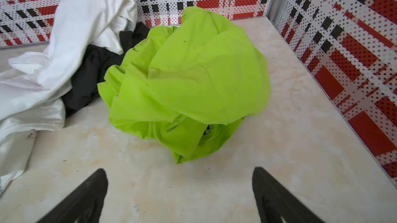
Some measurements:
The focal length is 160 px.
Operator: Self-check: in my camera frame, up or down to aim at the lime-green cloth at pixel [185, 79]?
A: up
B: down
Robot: A
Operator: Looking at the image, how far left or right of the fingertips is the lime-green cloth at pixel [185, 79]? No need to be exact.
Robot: right by 8mm
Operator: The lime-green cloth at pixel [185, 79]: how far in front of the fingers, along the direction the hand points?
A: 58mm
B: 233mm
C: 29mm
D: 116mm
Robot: D
